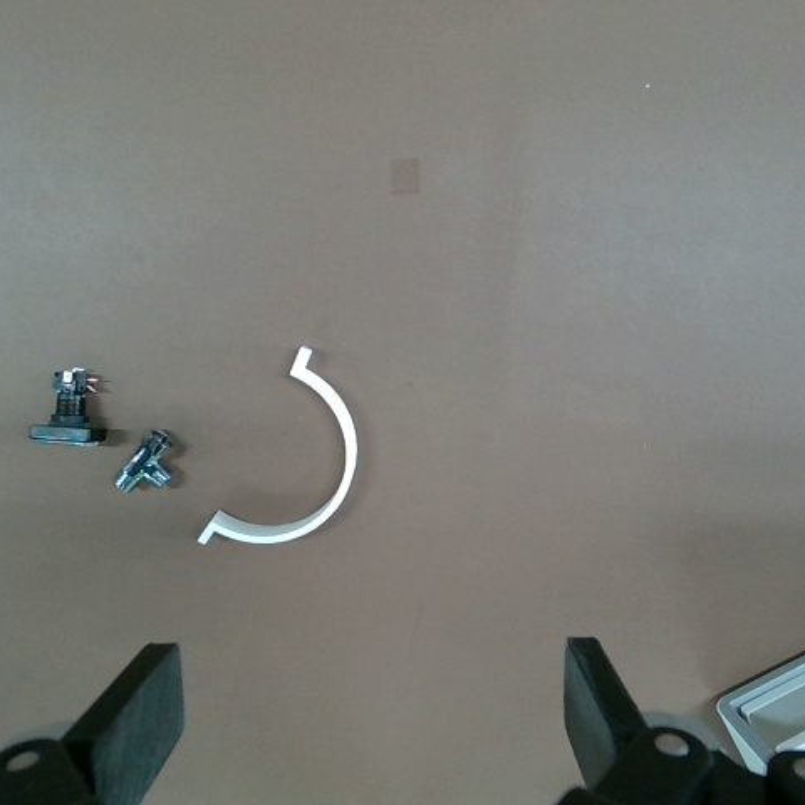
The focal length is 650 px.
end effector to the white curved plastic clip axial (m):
0.408
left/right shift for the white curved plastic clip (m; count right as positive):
-0.159
